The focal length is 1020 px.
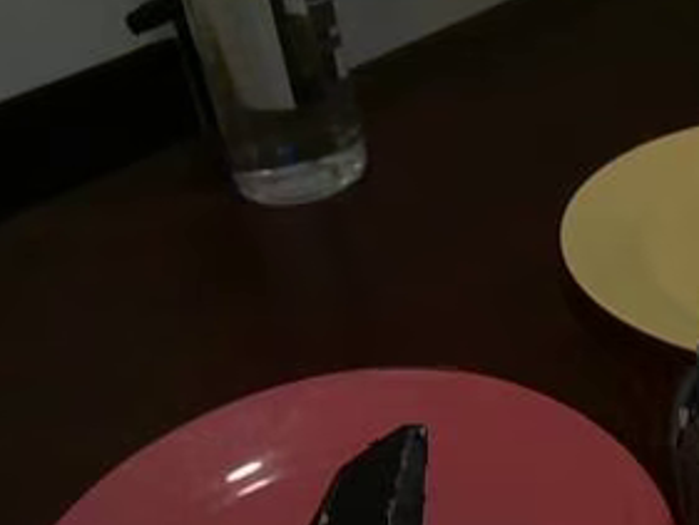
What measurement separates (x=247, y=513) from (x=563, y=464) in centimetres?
10.6

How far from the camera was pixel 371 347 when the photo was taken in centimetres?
40.8

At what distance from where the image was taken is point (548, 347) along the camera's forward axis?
1.253 feet

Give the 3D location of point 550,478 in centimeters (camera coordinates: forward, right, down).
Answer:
(30.7, 6.4, 6.8)

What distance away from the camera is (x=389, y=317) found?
16.75 inches

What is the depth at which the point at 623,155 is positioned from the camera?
1.565 feet

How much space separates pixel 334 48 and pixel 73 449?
0.790 ft

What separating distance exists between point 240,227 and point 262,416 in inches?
7.16

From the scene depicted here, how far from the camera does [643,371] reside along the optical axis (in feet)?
1.173

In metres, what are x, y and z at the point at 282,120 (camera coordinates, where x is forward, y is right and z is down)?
(0.514, -0.032, -0.071)

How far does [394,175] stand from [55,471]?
247 mm

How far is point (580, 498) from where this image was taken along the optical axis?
29.7 cm

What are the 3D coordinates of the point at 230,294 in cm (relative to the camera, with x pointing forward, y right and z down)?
(46.8, -5.3, 1.5)

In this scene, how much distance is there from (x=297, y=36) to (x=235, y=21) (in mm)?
30

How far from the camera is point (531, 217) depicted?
476 millimetres

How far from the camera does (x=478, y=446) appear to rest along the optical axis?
32.7 cm

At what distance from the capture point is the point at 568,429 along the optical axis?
1.044 feet
